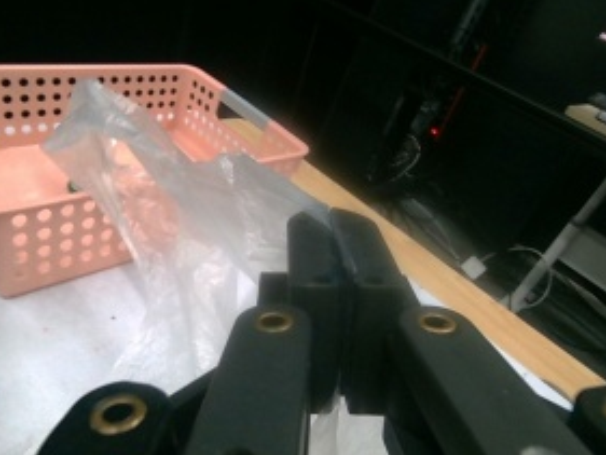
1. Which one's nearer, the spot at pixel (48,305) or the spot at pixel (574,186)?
the spot at pixel (48,305)
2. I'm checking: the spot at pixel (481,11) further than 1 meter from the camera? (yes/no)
Yes
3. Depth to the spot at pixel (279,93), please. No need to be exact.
It's 1.6 meters away.
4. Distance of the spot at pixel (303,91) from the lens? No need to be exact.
I'd say 1.6 meters.
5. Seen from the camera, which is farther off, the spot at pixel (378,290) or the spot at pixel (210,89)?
That's the spot at pixel (210,89).
